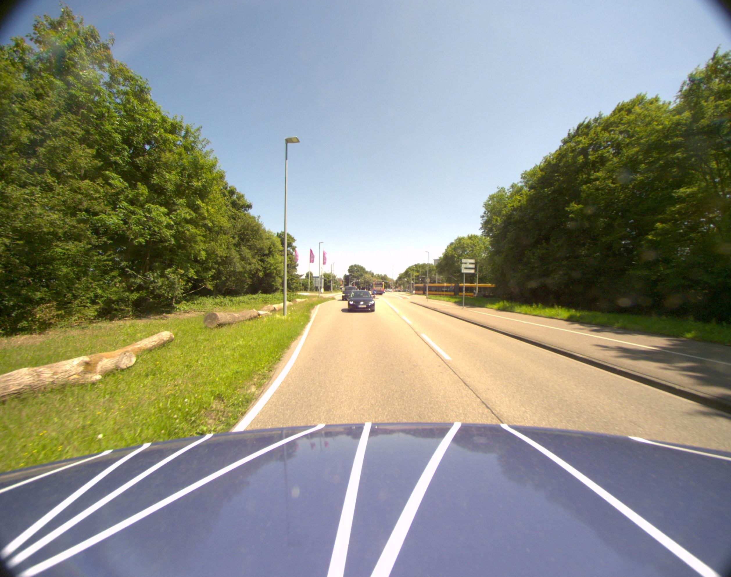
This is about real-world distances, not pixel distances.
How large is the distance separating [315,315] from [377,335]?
7.65m

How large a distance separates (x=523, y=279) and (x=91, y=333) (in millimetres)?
27438

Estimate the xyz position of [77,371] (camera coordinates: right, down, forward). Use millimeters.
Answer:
(-4277, 1239, 3960)

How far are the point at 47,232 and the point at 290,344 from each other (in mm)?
6966

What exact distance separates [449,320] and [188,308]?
48.3ft

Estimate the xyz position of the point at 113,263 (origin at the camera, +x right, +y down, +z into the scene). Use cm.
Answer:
(-1229, -118, 1304)

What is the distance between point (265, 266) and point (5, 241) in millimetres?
19510

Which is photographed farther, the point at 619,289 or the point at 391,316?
the point at 619,289

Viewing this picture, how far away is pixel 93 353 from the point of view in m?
6.08

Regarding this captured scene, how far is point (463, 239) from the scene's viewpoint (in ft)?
262

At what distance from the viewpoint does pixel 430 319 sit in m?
15.4

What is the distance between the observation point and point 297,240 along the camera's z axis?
35688 millimetres

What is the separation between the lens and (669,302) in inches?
628

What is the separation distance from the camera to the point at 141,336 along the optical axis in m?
7.92

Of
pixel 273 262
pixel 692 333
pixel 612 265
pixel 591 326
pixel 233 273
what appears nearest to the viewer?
pixel 692 333

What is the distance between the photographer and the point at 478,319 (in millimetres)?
15183

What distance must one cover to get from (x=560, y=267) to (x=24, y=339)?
2831 cm

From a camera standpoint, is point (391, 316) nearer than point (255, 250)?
Yes

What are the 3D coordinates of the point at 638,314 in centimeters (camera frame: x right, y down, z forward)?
(1826, 174, 1750)

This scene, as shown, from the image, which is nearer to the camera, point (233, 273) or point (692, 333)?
point (692, 333)

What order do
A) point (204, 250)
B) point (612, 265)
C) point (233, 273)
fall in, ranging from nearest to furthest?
point (204, 250) < point (612, 265) < point (233, 273)

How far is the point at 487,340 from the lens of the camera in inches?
376

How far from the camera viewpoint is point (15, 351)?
20.6 ft
